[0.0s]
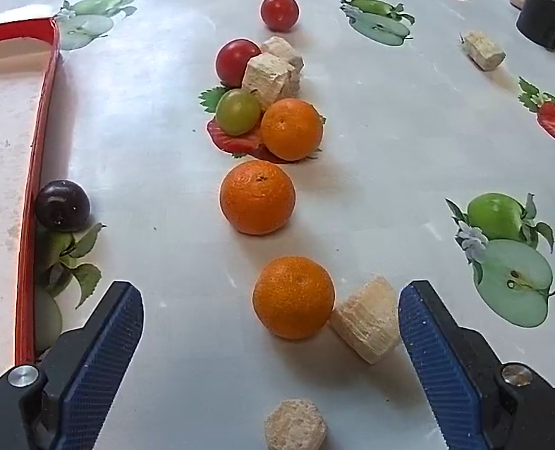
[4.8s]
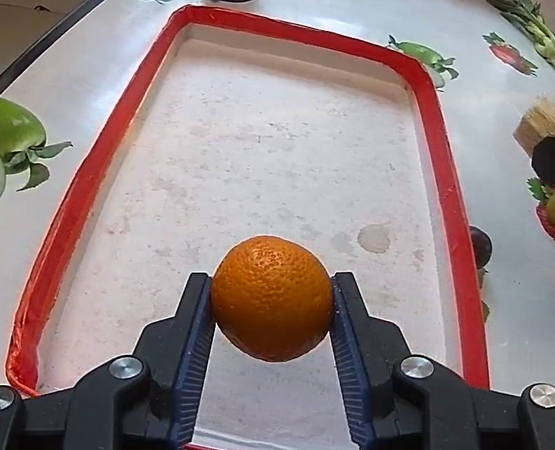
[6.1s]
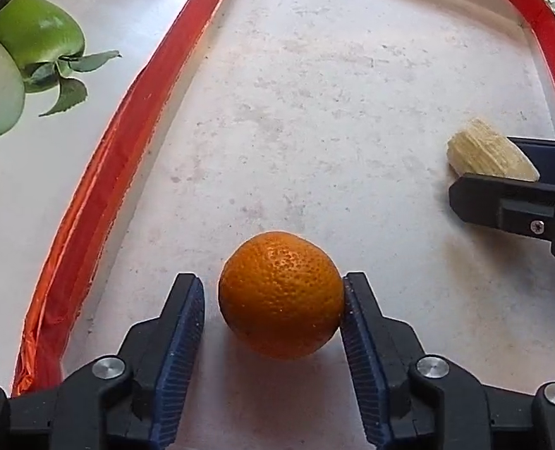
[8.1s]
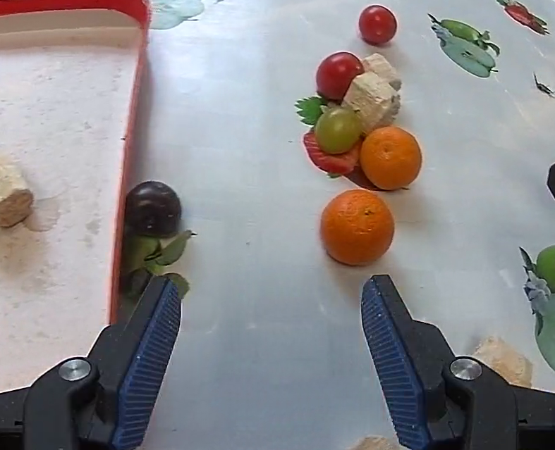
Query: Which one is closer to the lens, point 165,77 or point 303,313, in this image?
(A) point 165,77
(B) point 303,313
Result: B
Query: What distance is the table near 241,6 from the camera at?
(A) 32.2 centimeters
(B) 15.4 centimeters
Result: A
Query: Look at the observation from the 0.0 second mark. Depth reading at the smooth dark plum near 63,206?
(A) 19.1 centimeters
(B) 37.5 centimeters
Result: A
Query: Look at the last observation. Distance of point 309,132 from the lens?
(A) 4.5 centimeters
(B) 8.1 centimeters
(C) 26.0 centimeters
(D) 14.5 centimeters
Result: C
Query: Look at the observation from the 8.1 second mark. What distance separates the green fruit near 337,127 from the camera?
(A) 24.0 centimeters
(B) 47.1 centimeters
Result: A
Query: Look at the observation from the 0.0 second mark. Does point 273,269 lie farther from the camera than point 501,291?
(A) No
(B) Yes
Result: A
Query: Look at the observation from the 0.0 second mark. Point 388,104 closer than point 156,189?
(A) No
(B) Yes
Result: A
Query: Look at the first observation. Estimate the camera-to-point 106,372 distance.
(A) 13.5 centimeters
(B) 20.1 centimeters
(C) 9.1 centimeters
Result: C
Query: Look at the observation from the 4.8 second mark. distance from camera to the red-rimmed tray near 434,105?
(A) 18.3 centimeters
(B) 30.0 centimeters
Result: B
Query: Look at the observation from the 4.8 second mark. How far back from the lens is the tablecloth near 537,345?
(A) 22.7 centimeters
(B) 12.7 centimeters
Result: A
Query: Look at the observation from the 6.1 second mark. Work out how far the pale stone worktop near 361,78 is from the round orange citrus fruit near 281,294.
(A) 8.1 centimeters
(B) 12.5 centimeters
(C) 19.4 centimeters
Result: B
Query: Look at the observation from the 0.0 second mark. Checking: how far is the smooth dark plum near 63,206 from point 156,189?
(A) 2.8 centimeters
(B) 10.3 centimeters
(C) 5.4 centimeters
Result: C
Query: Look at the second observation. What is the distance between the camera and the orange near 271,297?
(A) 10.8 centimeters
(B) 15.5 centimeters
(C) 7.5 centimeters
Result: A
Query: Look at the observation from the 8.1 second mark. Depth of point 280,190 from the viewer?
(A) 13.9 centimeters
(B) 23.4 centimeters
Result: B
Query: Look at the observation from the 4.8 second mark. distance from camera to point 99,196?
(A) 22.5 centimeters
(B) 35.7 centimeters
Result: A
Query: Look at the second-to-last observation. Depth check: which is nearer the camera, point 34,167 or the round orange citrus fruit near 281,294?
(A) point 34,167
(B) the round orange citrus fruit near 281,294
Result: B
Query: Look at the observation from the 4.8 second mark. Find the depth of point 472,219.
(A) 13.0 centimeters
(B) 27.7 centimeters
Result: B
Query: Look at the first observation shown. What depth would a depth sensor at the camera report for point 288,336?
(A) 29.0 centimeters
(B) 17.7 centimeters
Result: B
